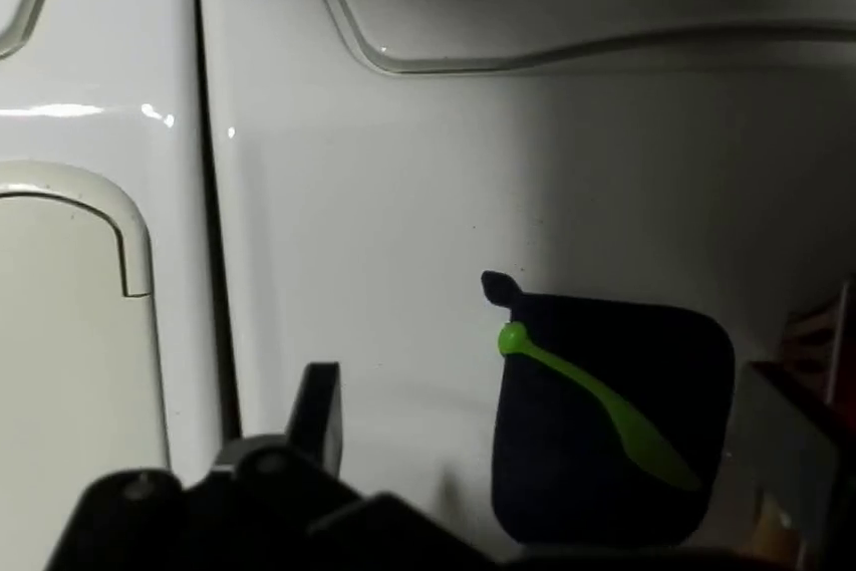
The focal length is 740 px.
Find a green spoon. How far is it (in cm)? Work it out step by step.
Position in the image: (650, 449)
Endpoints: (502, 326), (698, 488)
Apparent span = sqrt((698 - 502)**2 + (488 - 326)**2) = 254 px
True span ~ 15.8 cm
Depth = focal length * true span / apparent span = 740 * 15.8 / 254 = 46.0 cm
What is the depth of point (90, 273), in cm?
37.8
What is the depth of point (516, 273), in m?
0.43
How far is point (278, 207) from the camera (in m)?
0.39
